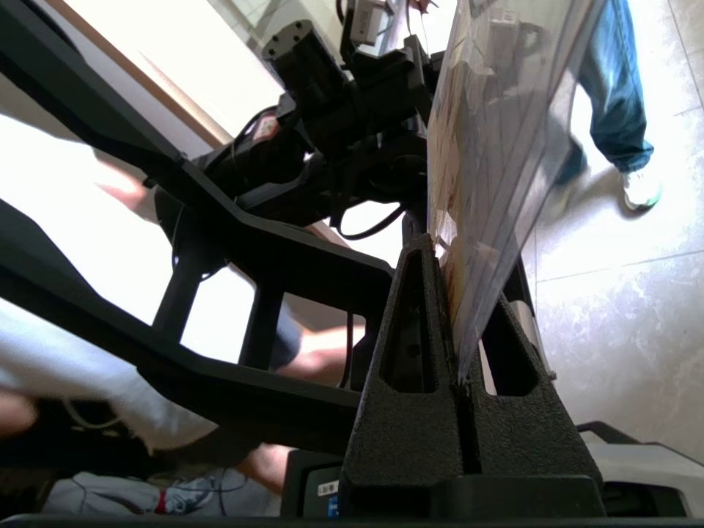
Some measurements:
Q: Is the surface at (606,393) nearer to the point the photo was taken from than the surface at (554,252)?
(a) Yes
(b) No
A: (a)
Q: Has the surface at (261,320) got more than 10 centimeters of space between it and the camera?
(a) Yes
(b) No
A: (a)
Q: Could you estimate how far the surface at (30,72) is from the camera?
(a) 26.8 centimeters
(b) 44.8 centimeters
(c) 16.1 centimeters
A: (c)
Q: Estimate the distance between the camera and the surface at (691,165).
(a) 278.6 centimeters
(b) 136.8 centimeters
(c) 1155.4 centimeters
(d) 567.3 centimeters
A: (b)
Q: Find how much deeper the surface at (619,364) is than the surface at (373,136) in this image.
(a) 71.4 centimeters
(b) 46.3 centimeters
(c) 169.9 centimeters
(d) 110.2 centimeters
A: (a)
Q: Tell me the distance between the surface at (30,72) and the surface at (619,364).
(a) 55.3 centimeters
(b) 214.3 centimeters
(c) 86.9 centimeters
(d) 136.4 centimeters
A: (d)
